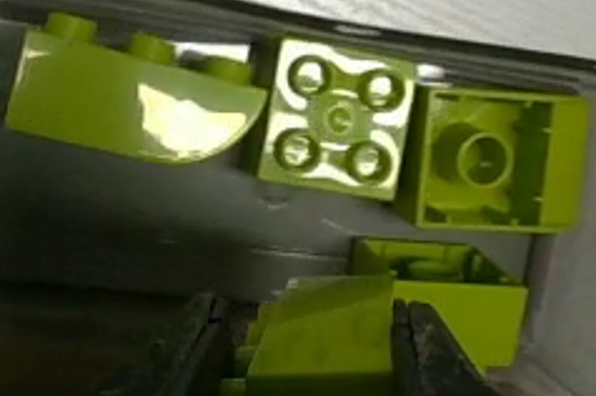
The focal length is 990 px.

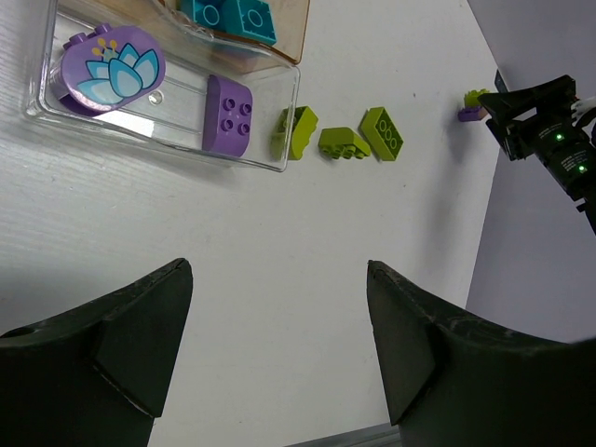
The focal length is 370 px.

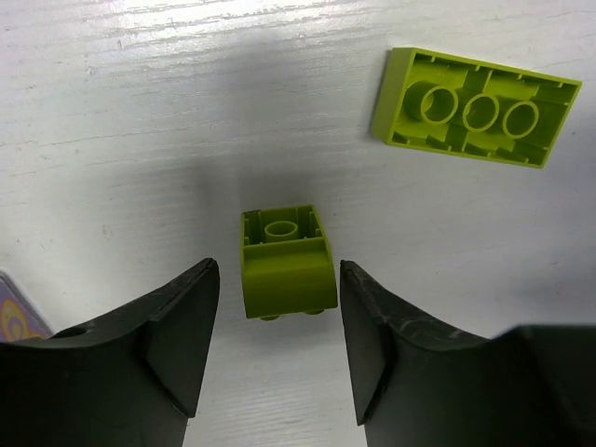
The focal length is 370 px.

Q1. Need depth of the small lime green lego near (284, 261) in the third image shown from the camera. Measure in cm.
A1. 12.7cm

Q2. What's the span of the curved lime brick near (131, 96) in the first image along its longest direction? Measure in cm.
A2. 4.5cm

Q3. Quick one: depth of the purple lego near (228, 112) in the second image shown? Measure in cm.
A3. 28.6cm

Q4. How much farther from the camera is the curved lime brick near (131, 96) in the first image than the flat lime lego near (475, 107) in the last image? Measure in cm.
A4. 5.6cm

